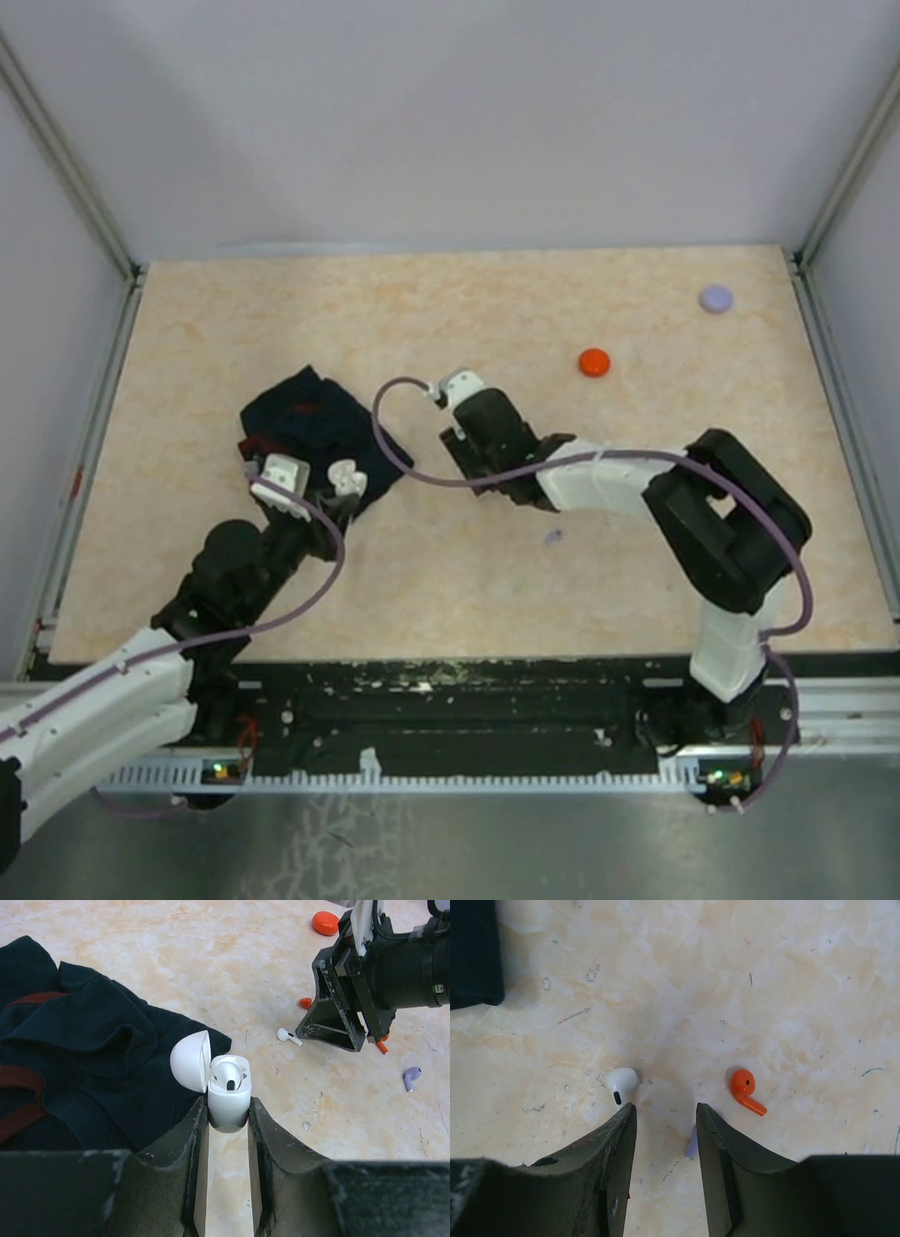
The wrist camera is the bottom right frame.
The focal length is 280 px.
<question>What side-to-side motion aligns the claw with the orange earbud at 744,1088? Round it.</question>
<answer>It comes to 4 centimetres to the right.</answer>
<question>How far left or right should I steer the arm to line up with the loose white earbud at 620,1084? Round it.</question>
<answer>From here, 3 centimetres to the left.</answer>
